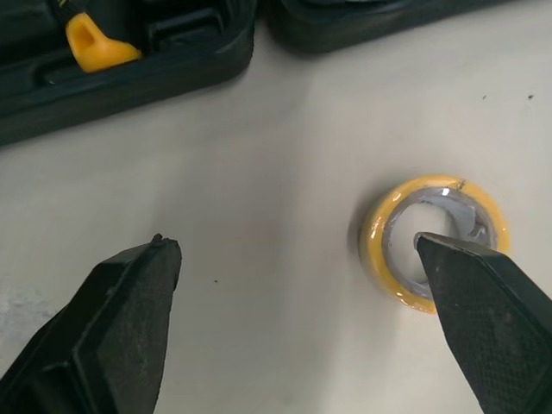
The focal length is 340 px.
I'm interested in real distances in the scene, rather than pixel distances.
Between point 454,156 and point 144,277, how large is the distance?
0.106 metres

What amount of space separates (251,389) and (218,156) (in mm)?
80

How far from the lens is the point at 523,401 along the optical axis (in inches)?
2.35

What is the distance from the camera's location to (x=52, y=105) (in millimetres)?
104

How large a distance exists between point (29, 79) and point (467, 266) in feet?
0.486

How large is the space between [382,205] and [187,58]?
7.6 centimetres

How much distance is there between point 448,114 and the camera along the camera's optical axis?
12.0 centimetres

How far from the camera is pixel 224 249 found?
11.7 centimetres

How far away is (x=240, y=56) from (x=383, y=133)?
0.055 meters

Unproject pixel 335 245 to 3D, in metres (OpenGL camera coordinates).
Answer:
(0.021, -0.013, -0.117)

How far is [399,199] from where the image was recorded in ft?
0.360

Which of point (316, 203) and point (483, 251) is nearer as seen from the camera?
point (483, 251)

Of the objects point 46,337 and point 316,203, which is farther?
point 316,203

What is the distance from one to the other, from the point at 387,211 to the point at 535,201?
2.11 inches

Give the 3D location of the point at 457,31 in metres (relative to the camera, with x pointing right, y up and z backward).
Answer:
(0.066, 0.064, -0.122)

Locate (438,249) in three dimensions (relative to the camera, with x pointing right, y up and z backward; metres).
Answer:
(0.043, -0.011, -0.089)

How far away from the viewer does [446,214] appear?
0.393ft

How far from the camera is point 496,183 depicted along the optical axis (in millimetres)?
116

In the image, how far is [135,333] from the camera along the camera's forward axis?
68 mm

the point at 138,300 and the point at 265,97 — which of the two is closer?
the point at 138,300

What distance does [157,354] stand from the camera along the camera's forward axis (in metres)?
0.079
